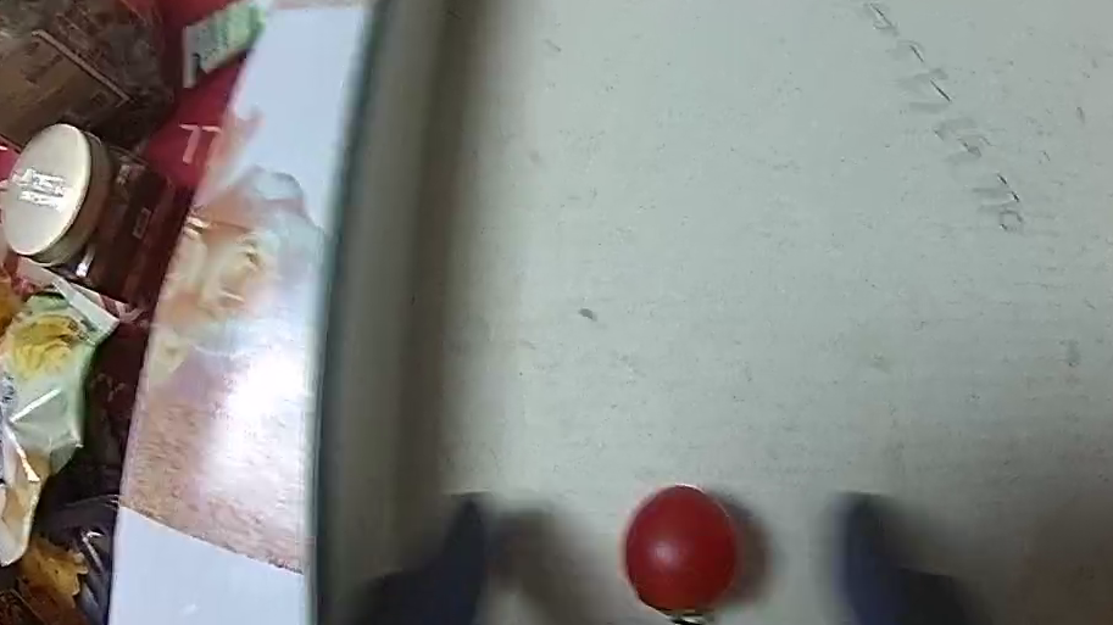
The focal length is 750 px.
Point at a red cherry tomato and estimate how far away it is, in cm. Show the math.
Position in the image: (679, 547)
Edges: (624, 551), (738, 551)
Span in the image = 738 - 624 = 114 px
Real span ~ 1.8 cm
Depth = focal length * real span / span in the image = 750 * 1.8 / 114 = 11.8 cm
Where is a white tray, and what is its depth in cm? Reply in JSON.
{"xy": [780, 156], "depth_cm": 14.6}
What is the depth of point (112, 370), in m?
0.28
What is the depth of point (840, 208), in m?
0.14
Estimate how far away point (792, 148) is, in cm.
14.7
